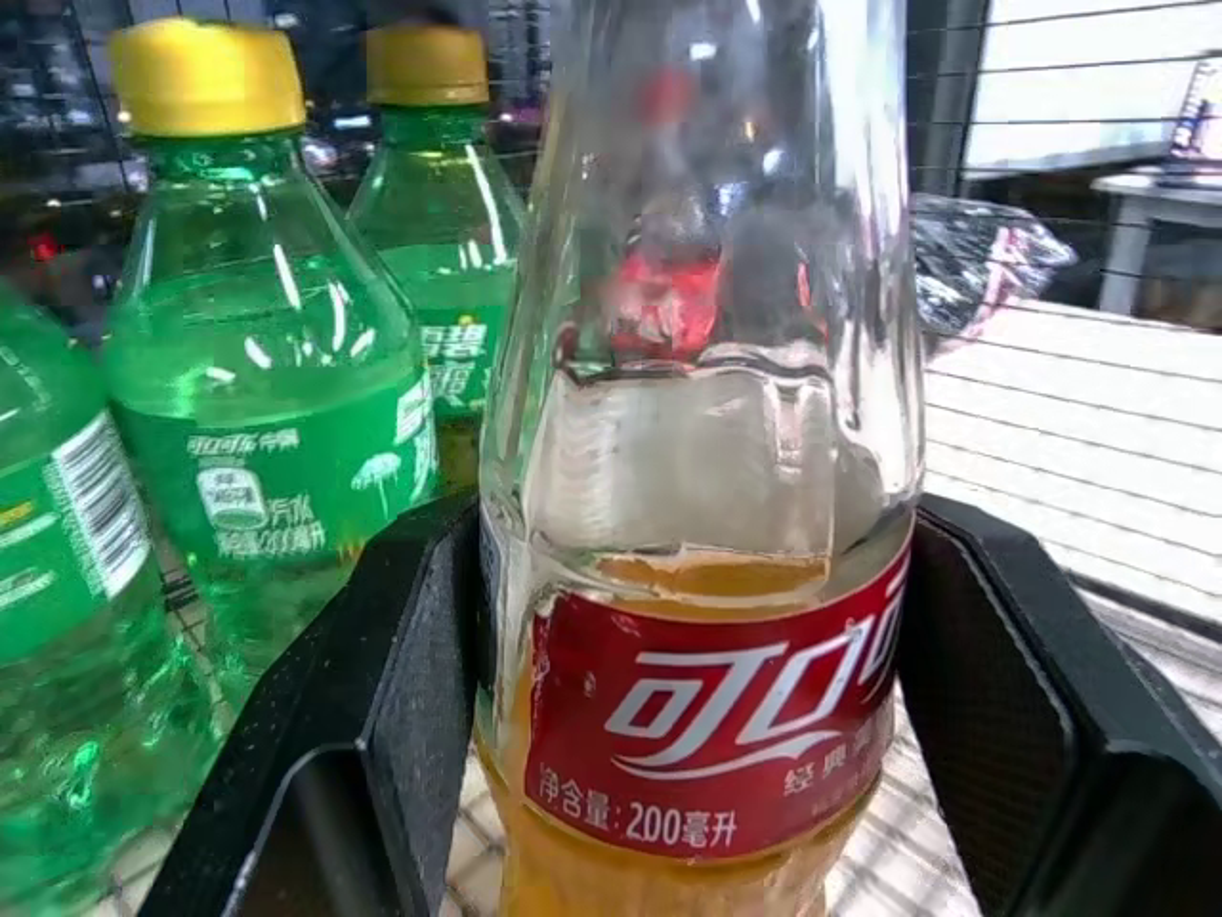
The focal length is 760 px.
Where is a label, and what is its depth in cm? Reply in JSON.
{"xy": [690, 740], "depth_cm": 7.5}
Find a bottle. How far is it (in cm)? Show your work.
Location: (264, 363)
Edges: (114, 393), (394, 286)
Apparent size = √((394 - 114)² + (393 - 286)²) = 300 px
Physical size ≈ 5.6 cm
Depth = focal length × physical size / apparent size = 760 × 5.6 / 300 = 14.2 cm
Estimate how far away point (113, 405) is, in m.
0.139
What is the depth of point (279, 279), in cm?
14.0
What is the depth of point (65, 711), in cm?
13.6
